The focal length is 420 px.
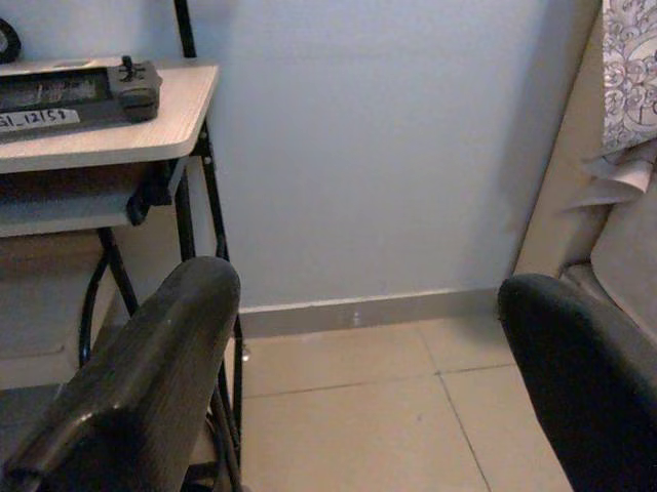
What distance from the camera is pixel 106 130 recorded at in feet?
1.27

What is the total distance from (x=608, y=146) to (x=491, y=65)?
0.827 ft

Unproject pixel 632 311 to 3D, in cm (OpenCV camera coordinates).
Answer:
(52.5, 10.8, 73.2)

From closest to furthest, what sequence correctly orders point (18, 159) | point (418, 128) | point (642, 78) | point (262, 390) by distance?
point (18, 159)
point (642, 78)
point (418, 128)
point (262, 390)

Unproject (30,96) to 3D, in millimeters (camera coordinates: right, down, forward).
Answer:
(-275, -139, 379)

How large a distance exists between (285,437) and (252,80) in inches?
27.54

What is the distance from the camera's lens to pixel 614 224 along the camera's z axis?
772mm

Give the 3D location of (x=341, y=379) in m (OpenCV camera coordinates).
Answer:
(0.020, 0.301, 0.965)

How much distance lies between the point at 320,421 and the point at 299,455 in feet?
0.27

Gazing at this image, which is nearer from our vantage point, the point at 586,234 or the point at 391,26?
the point at 391,26

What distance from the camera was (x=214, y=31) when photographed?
0.67 m

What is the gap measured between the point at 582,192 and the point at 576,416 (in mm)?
827

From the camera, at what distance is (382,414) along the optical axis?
902mm

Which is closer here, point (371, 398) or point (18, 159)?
point (18, 159)

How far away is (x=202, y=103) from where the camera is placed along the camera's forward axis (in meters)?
0.47

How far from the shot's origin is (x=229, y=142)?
2.573 ft

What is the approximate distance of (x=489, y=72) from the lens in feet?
2.55

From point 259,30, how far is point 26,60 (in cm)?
37.1

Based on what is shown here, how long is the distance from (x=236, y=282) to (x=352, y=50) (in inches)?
28.31

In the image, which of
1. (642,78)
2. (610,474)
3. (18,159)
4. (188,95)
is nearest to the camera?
(610,474)

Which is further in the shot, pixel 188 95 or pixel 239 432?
pixel 239 432

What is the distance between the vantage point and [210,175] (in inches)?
30.09

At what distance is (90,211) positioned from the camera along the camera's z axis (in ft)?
1.37
